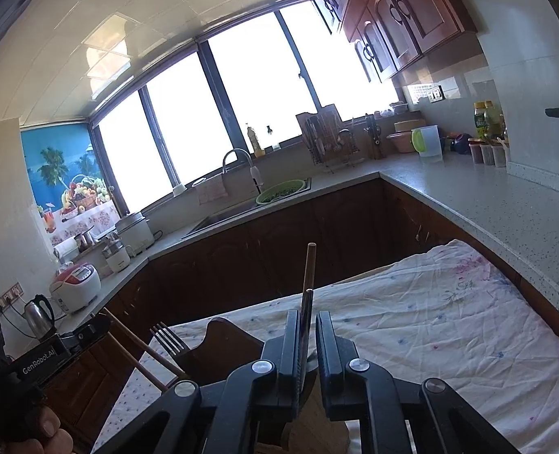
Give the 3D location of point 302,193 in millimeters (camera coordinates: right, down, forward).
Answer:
(114, -164, 1229)

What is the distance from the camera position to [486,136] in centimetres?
67.7

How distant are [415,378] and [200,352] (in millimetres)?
247

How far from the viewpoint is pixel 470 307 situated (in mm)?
275

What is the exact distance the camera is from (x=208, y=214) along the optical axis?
1884 mm

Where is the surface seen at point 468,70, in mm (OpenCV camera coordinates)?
(815, -750, 726)

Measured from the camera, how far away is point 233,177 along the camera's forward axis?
1.76 metres

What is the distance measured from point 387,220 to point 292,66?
137.8 centimetres

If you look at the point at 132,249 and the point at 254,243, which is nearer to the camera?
the point at 254,243

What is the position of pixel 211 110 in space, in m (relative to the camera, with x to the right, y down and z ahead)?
(-0.564, -0.951, 1.832)

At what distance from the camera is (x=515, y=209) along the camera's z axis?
0.35 m

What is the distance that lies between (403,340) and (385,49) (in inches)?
51.21

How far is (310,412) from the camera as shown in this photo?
13.6cm

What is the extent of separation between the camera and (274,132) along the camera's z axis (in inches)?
70.53

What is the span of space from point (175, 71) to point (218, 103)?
570mm

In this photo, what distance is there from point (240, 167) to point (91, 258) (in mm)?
1306

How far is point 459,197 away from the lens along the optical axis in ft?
1.68

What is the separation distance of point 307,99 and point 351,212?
1049 millimetres

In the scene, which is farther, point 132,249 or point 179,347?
point 132,249

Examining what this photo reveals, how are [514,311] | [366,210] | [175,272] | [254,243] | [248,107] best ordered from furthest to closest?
[248,107] → [175,272] → [254,243] → [366,210] → [514,311]

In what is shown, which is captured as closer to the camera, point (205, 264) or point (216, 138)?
point (205, 264)

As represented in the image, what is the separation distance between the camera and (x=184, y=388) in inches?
2.32

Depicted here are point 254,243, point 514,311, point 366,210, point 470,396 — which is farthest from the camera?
point 254,243
